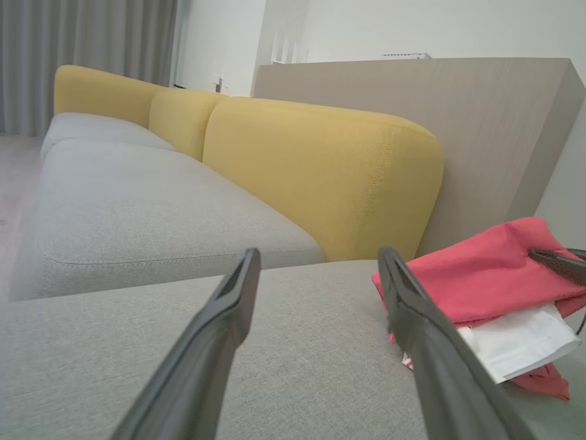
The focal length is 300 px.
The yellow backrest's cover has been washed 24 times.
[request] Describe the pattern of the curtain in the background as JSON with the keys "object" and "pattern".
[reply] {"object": "curtain", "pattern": "vertical folds"}
[request] Which is farther from the spot the photo was taken from, the point at (x=452, y=267) or the point at (x=224, y=192)?
[reply] the point at (x=224, y=192)
[request] The point at (x=419, y=159) or the pale grey seat cushion at (x=140, y=208): which one is nearer the camera?
[reply] the pale grey seat cushion at (x=140, y=208)
[request] What depth would a depth sensor at the camera report for the point at (x=476, y=274)?
[reply] 31.3 centimeters
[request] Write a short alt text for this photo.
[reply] A gripper reaches over a grey and yellow sofa with red and white fabric lying at the right.
[request] I'd like the distance from the camera to the point at (x=501, y=24).
[reply] 95.3 centimeters
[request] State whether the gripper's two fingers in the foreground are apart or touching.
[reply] Apart
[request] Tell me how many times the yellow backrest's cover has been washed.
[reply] 24 times
